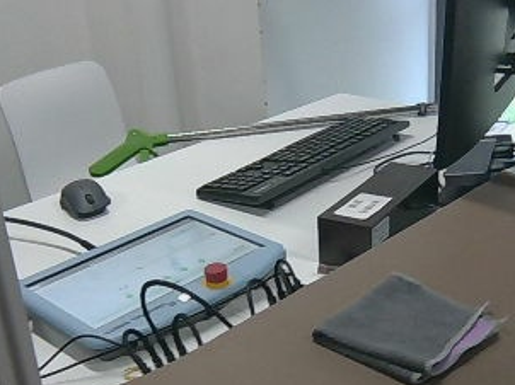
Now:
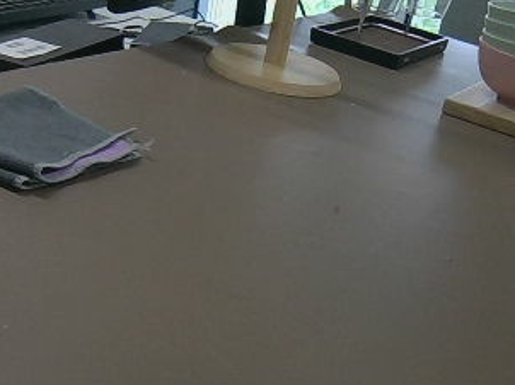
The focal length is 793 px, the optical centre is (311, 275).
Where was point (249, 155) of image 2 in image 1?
out of view
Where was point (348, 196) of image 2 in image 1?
out of view
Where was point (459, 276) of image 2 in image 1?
out of view
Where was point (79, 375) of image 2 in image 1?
out of view
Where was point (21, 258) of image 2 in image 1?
out of view
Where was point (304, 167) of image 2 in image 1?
out of view
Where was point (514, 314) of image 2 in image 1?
out of view
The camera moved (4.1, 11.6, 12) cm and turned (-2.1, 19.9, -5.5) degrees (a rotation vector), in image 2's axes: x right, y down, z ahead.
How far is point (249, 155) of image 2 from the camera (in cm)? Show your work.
Match in image 1: out of view, so can't triangulate
Depth by eye ≈ 64.9 cm
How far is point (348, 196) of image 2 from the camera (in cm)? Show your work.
Match in image 1: out of view, so can't triangulate
Depth by eye ≈ 61.5 cm
